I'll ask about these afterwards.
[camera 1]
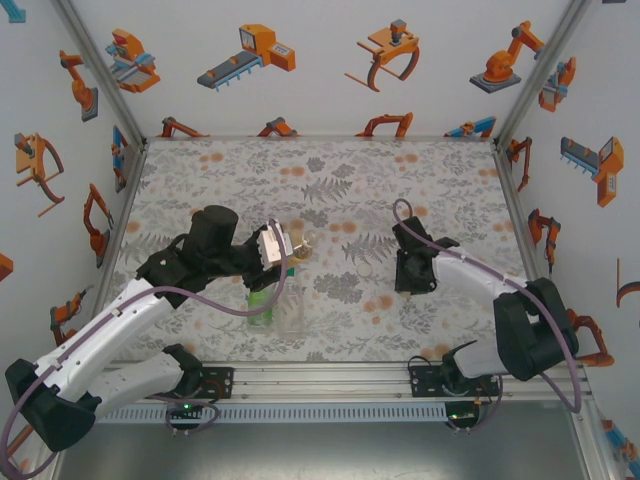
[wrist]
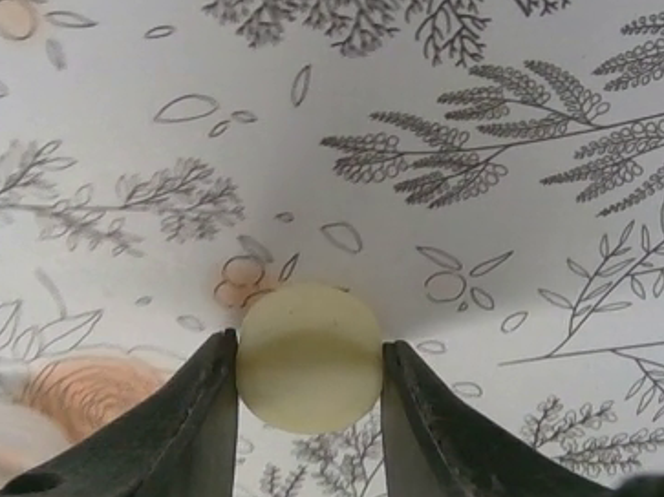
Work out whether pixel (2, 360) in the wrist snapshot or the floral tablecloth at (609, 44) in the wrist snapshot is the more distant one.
Pixel (2, 360) in the wrist snapshot.
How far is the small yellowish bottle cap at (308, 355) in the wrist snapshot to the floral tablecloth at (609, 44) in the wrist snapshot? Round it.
3 in.
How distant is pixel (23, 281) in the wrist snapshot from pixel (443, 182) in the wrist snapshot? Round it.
3 in.
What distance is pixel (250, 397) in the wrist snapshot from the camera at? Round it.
4 in.
